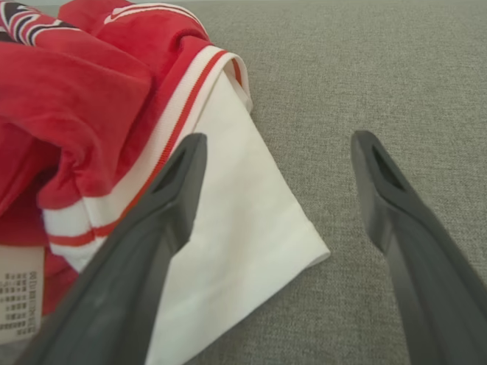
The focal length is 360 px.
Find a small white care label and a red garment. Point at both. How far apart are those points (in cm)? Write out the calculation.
Small white care label: pixel (7, 273), depth ≈ 12.7 cm
Red garment: pixel (43, 96), depth ≈ 12.1 cm
Gap in the image plane ≈ 6.6 cm
Depth gap = 12.7 - 12.1 = 0.6 cm
Straight-line distance = √(gap in the image plane² + depth gap²) = √(6.6² + 0.6²) = 6.6 cm
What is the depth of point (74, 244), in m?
0.126
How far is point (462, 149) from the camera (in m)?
0.188
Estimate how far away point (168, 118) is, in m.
0.162
